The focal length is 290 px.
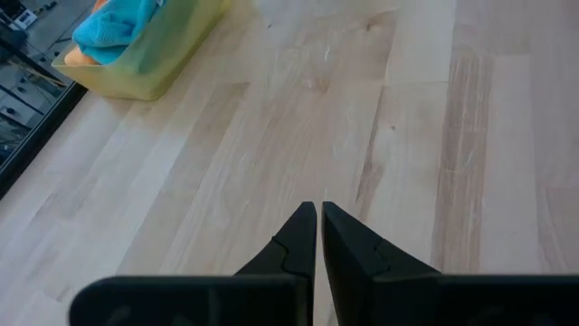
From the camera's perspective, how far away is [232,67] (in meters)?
0.34

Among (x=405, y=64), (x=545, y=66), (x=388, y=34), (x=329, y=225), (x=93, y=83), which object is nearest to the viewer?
(x=329, y=225)

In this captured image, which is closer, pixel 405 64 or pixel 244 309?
pixel 244 309

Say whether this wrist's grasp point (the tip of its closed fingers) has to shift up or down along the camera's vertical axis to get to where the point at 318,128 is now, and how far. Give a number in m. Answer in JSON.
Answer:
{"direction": "up", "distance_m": 0.050}

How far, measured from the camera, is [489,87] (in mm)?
199

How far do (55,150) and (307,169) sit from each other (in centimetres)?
40.5

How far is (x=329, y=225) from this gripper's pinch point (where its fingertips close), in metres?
0.02

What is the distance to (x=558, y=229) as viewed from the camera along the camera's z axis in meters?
0.14

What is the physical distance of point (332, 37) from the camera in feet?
0.98

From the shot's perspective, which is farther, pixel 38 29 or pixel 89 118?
pixel 38 29

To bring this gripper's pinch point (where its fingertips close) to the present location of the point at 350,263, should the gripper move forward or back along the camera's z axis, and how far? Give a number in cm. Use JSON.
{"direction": "back", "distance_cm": 3.9}

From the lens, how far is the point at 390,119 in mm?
218

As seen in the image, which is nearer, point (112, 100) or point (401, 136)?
point (401, 136)

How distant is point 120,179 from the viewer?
0.32 metres

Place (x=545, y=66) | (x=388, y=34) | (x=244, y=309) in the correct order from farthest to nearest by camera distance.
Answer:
(x=388, y=34)
(x=545, y=66)
(x=244, y=309)

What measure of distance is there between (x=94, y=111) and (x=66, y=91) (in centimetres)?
9.8

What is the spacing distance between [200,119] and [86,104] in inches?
10.88

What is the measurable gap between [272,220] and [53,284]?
227 mm

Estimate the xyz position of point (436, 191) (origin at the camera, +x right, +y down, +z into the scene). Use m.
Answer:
(0.088, 0.016, 0.177)

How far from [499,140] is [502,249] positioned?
0.07 metres

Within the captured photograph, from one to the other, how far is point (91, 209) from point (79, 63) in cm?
21.5

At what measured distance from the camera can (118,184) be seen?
31.2 centimetres

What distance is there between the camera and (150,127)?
0.35m

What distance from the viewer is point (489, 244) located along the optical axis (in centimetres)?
15.2

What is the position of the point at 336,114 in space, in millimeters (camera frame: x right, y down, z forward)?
(36, -42, 241)

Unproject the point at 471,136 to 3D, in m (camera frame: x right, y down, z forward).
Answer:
(0.115, -0.019, 0.186)

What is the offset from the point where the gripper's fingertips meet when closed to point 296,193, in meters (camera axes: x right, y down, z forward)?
(-0.007, 0.001, 0.107)
